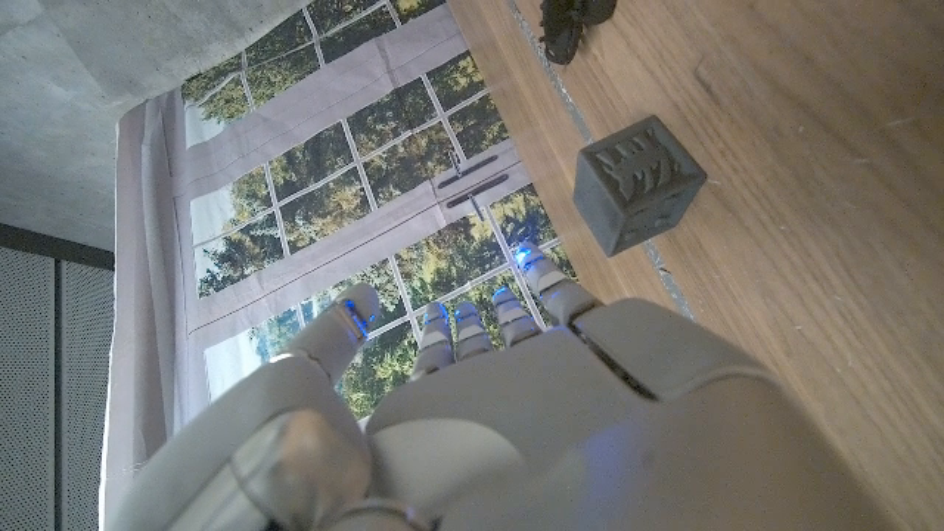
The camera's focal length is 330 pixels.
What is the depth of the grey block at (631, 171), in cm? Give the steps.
Actual size ≈ 6.9 cm
Endpoints: (614, 134), (660, 232)
Size in pixels = √((660 - 614)² + (232 - 134)²) = 108 px
Distance from the camera = focal length × actual size / size in pixels = 330 × 6.9 / 108 = 21.1 cm
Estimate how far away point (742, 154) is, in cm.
16.4
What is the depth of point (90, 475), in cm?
100.5
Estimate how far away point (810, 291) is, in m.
0.157
